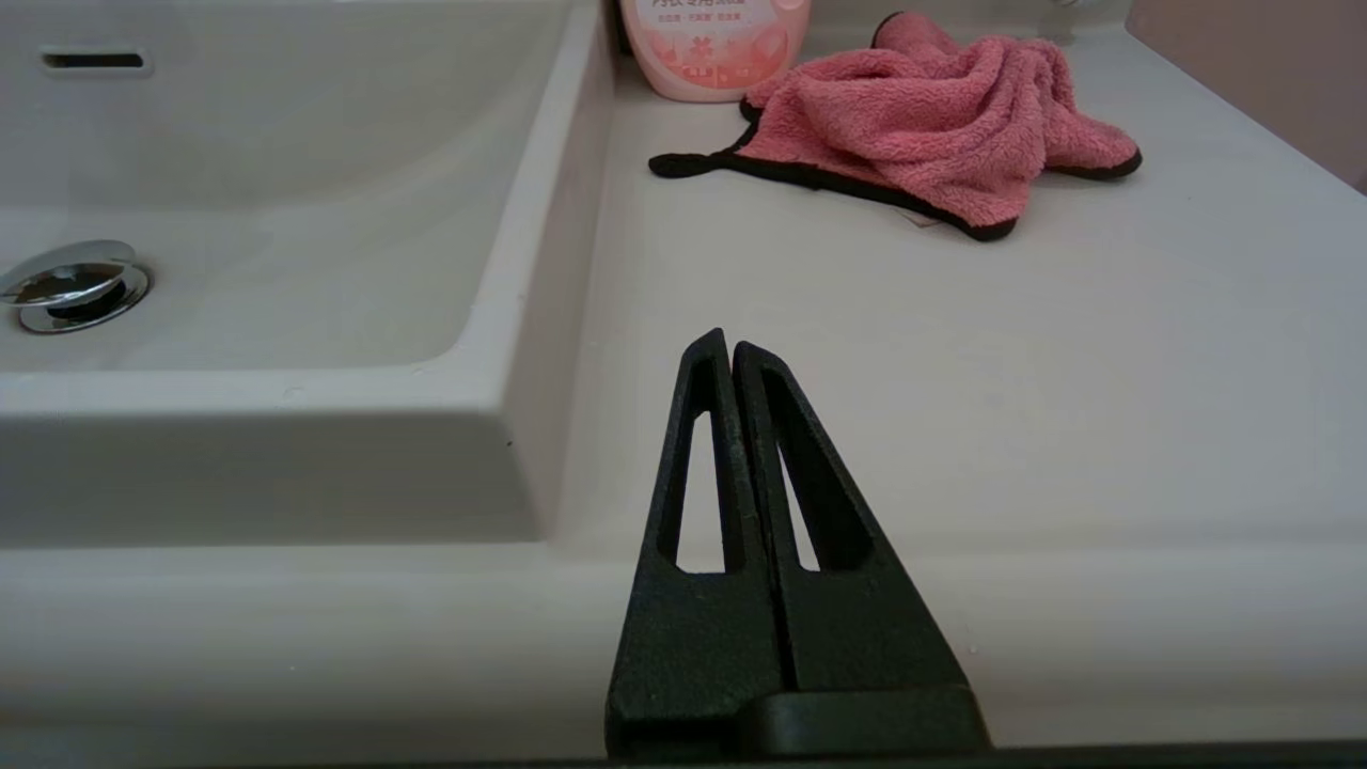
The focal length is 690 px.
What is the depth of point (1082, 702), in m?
0.176
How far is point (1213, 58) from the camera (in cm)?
47.4
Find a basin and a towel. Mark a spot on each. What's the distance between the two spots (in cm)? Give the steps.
Basin: pixel (266, 214), depth ≈ 42.7 cm
Towel: pixel (918, 129), depth ≈ 30.2 cm
Gap in the image plane ≈ 36.8 cm
Depth gap = 42.7 - 30.2 = 12.5 cm
Total distance = sqrt(gap in the image plane^2 + depth gap^2) = sqrt(36.8^2 + 12.5^2) = 38.9 cm
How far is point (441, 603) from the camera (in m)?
0.179
